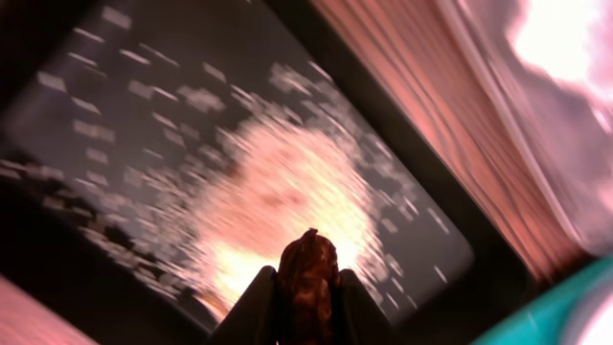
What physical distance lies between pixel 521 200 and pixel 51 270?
291mm

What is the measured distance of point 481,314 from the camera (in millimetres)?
213

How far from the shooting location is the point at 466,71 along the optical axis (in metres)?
0.172

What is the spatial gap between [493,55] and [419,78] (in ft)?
0.127

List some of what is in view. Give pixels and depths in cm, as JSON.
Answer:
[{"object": "brown food scrap", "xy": [308, 261], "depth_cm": 8.2}]

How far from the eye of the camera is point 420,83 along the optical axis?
0.172m

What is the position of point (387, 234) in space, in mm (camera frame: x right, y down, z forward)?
(49, 37, 192)

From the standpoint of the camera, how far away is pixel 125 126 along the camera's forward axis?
167 millimetres

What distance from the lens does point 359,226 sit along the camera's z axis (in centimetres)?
18.8

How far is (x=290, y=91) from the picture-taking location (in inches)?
6.56

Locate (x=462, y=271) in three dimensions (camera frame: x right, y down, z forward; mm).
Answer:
(102, 65, 203)

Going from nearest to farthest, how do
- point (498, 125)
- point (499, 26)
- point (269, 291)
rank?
point (269, 291) < point (499, 26) < point (498, 125)

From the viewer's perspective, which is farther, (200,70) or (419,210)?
(419,210)

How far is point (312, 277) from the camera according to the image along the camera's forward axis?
7.8 cm

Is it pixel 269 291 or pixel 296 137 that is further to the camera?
pixel 296 137

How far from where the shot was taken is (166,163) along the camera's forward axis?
172 mm

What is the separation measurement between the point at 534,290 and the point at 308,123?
194 mm

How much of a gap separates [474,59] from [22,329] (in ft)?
1.044
